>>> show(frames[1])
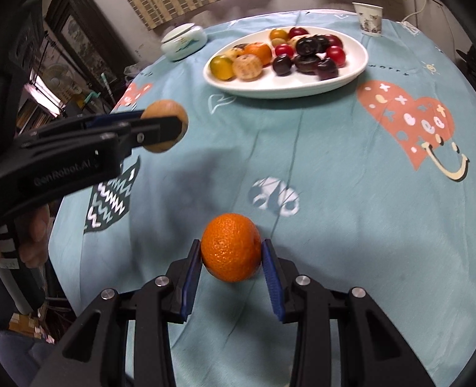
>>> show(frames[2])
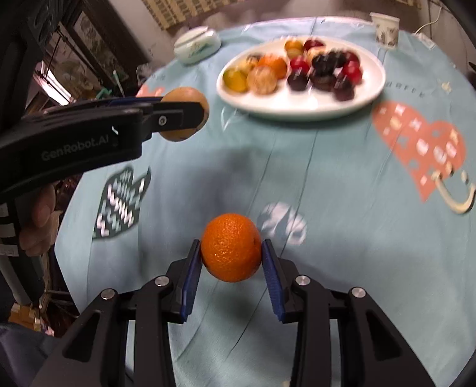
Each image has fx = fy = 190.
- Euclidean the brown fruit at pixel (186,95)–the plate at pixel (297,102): 154 mm
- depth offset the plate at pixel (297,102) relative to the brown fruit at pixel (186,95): 95 mm
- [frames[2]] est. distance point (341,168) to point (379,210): 55 mm
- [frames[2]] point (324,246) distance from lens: 142 mm
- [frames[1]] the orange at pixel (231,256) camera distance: 103 mm
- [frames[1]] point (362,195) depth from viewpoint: 135 mm
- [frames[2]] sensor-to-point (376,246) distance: 123 mm
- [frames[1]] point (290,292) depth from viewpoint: 72 mm
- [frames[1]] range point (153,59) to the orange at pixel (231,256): 1688 mm
